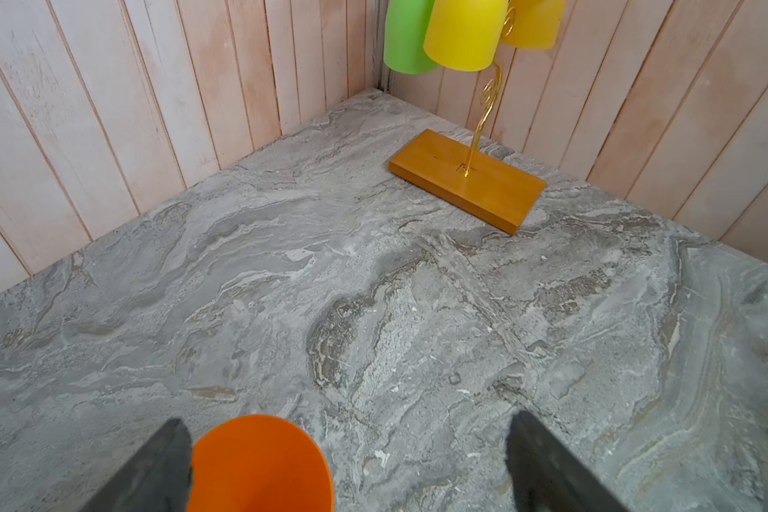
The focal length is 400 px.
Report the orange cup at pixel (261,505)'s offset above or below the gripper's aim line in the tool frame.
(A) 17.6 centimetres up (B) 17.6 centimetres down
(B)
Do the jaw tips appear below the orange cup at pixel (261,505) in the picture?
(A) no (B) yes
(A)
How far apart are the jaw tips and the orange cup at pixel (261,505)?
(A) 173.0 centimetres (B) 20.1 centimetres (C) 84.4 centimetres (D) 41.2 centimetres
(B)
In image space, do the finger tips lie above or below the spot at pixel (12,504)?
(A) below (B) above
(B)
